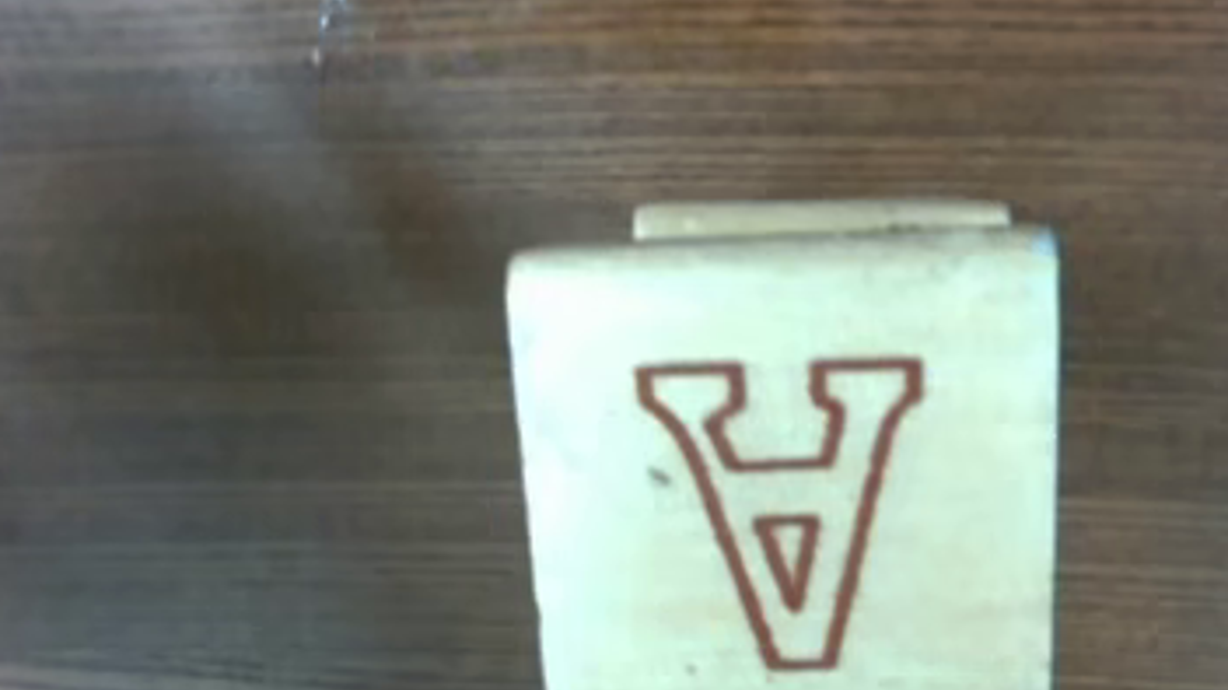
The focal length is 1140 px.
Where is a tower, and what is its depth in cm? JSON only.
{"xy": [785, 495], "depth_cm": 6.5}
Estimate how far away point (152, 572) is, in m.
0.23
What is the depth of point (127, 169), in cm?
21.4
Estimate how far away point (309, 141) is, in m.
0.21
